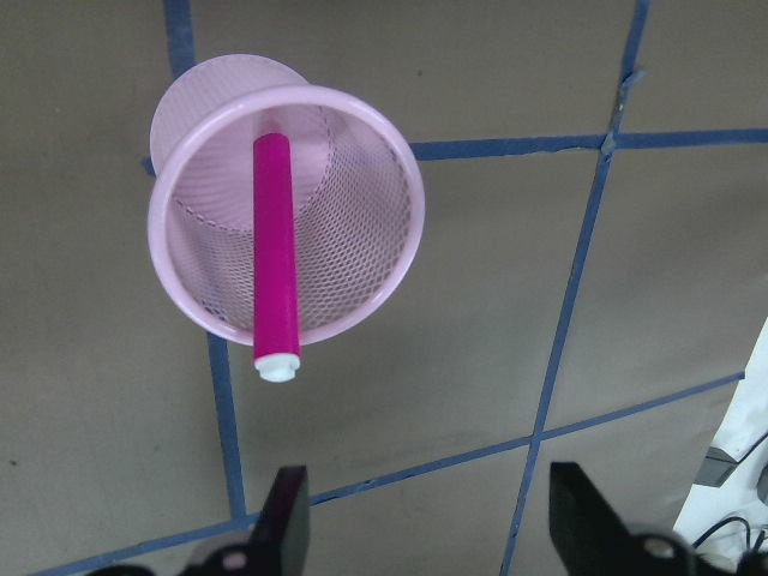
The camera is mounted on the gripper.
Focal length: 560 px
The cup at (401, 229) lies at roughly 0.20 m from the camera.
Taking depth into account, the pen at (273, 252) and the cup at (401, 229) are 0.05 m apart.
